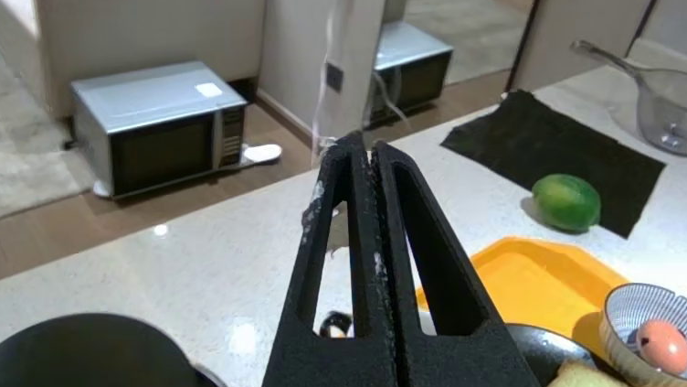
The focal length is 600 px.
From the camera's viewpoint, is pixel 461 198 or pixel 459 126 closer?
pixel 461 198

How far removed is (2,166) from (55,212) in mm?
342

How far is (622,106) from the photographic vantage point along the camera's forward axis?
1081 mm

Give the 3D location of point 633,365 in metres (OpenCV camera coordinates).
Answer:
(0.255, 0.152, 0.536)

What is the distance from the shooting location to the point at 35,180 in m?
1.992

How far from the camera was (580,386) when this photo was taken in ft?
1.742

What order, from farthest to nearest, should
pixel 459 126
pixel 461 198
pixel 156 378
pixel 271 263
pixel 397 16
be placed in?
1. pixel 397 16
2. pixel 459 126
3. pixel 461 198
4. pixel 271 263
5. pixel 156 378

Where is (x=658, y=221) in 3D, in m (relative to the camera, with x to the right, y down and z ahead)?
(0.419, 0.037, 0.810)

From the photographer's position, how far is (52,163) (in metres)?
2.089

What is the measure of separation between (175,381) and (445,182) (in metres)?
0.569

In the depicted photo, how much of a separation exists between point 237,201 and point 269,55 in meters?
1.789

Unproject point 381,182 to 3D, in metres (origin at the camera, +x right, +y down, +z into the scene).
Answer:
(0.007, -0.002, 0.118)

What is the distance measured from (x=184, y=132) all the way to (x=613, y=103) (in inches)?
52.40

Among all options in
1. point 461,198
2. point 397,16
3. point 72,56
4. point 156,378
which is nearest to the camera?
point 156,378

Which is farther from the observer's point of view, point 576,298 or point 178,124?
point 178,124

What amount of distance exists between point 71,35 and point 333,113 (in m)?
0.927

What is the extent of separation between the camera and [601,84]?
3.765 feet

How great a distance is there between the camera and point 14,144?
7.018 ft

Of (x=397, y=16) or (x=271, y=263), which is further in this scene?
(x=397, y=16)

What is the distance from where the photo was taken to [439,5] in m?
3.986

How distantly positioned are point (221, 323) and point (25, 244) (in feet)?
4.828

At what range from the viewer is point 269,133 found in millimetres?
2428

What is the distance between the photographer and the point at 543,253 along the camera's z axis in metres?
0.694
